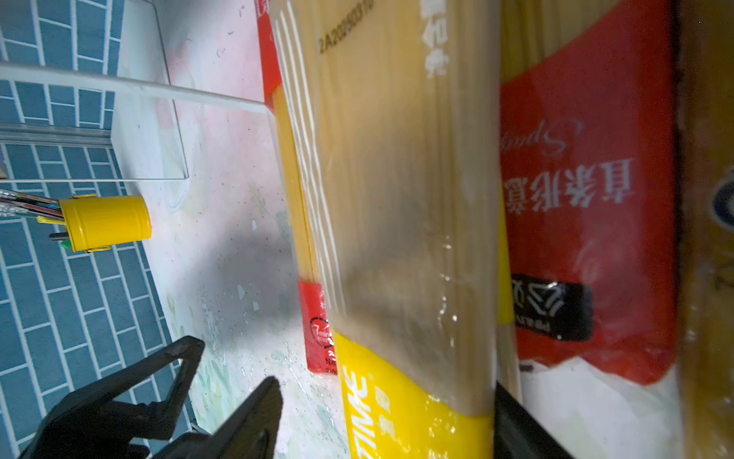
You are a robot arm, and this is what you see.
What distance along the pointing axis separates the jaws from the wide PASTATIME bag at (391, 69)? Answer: 2.6 cm
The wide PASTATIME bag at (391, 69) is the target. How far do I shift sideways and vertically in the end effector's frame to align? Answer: right by 0.6 cm / up by 9.5 cm
